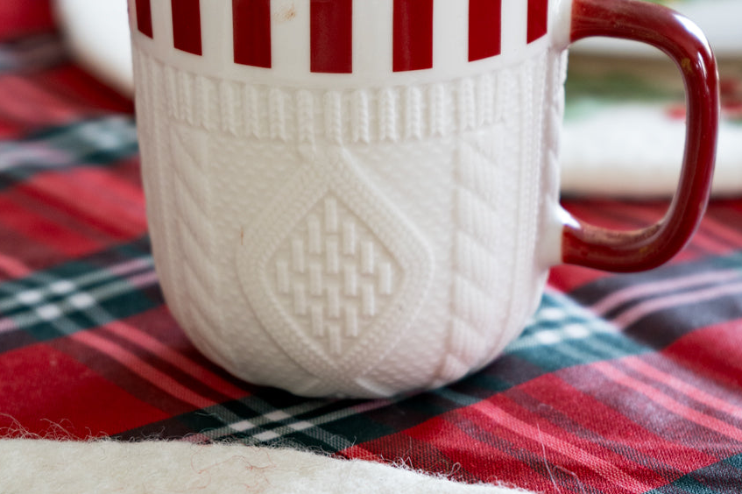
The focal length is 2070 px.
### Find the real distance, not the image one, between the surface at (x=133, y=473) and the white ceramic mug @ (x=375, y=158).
approx 8.0 centimeters

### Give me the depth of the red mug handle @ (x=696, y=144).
About 44.3 centimeters.

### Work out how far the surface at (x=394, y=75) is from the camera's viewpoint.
The surface at (x=394, y=75) sits about 41.7 centimeters away.

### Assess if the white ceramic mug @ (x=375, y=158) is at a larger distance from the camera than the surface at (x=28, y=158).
no

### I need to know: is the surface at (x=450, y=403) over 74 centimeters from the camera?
no

